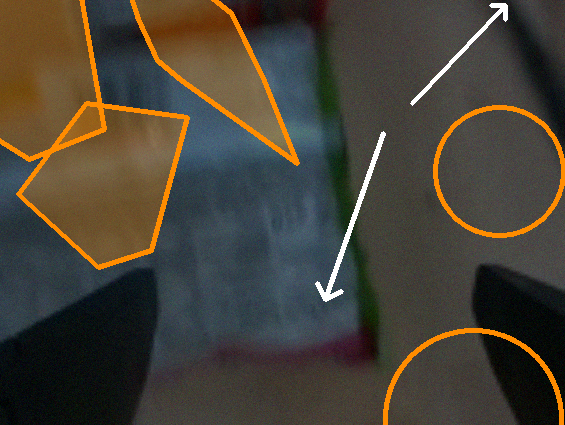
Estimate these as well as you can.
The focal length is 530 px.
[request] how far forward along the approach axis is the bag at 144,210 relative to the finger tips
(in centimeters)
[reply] The bag at 144,210 lies ahead of the gripper tips, along the gripper axis, by 3.6 cm.
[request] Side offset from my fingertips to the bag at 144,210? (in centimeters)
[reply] Compared with the fingertips, the bag at 144,210 sits off to the side by 4.6 cm to the left.
